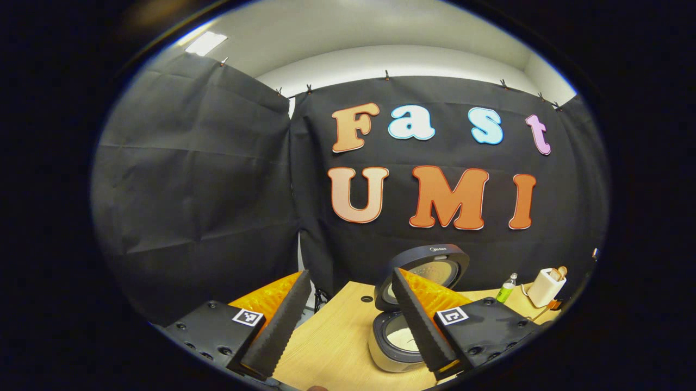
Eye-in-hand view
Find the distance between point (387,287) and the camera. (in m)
0.323
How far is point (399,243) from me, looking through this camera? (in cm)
77.0
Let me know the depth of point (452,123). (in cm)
66.3
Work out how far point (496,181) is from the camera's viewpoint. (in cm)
58.0
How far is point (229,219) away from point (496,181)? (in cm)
118.8
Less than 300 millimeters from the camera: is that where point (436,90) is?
Nope.
